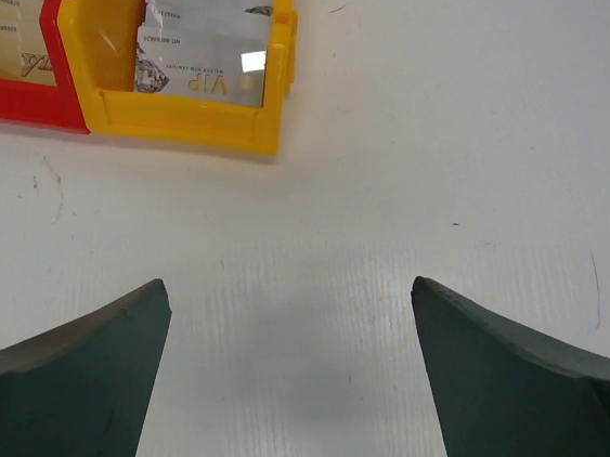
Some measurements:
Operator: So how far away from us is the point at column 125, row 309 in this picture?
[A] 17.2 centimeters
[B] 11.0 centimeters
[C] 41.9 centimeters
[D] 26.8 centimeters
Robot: B
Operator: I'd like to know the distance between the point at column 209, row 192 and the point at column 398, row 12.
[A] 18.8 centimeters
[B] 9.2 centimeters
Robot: A
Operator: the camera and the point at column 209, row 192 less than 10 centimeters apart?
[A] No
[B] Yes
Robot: A
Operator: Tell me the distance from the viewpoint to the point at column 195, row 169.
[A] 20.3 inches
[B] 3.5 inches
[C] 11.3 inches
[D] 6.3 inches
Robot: C
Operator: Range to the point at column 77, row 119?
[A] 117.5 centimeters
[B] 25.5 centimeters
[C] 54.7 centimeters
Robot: B
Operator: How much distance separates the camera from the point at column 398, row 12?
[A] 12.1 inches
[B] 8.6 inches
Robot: A
